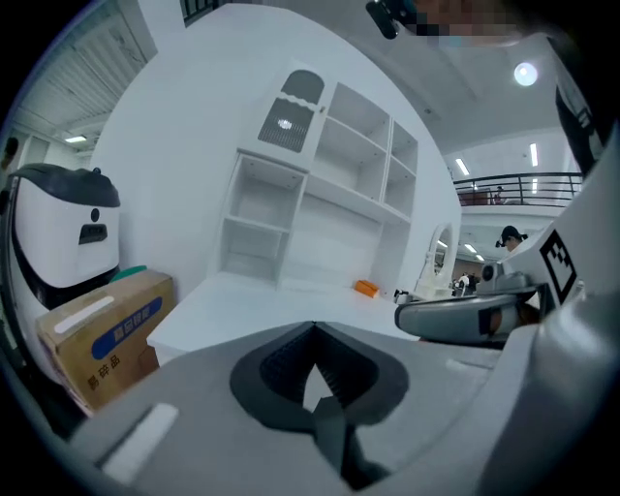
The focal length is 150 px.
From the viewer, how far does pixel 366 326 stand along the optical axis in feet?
1.45

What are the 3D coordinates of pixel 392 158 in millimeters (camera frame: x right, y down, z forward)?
(452, -504, 662)

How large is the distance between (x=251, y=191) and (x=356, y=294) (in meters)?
0.80

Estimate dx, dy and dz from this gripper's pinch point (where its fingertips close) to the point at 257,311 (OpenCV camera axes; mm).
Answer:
(-159, 121, 273)

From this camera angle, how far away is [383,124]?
0.67 meters

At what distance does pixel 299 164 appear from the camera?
50.7 centimetres

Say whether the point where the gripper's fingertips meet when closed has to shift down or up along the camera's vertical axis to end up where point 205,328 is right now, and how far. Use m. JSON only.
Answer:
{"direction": "down", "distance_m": 0.112}

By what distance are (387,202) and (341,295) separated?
0.71 m

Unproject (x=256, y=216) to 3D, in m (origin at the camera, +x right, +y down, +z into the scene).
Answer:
(-0.276, -0.171, 0.709)

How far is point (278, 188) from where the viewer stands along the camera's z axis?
0.72 m

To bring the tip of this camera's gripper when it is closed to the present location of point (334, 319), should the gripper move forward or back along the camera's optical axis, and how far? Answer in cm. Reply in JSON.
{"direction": "forward", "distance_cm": 34.8}

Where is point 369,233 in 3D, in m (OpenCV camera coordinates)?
(0.400, -0.109, 0.944)

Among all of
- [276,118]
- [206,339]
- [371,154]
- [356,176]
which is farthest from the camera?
[356,176]

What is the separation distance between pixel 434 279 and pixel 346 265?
3.809 ft

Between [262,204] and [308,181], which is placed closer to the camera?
[308,181]

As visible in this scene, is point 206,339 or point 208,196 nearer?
point 206,339

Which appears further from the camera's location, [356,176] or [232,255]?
[356,176]

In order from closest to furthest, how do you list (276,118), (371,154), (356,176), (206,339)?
(206,339) → (276,118) → (371,154) → (356,176)

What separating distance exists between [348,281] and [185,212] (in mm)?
1010

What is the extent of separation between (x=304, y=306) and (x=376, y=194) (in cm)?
63.1

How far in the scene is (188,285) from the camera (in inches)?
24.38

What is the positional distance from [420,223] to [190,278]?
5.634 ft

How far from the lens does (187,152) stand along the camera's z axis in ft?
1.75

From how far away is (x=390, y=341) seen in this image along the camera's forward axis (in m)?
0.07

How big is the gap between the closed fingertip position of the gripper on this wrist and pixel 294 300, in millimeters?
439

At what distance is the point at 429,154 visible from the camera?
107.4cm

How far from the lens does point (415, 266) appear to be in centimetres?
116.0
